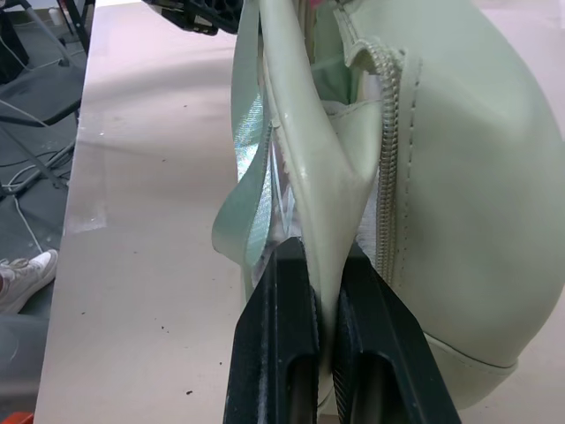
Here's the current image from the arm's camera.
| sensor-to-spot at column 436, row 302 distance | 95 millimetres |
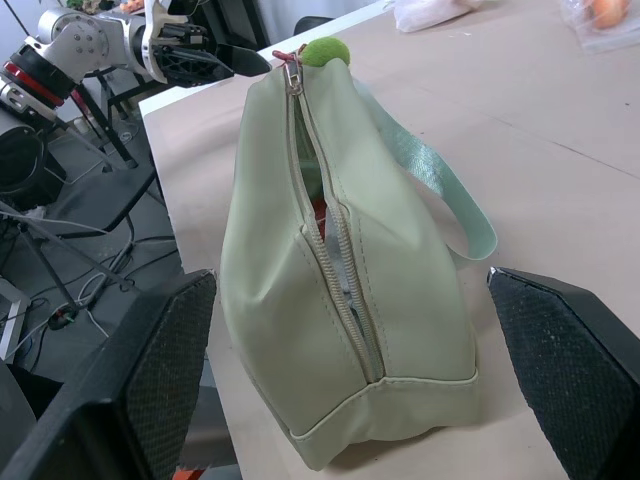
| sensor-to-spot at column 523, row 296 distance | 85 millimetres |
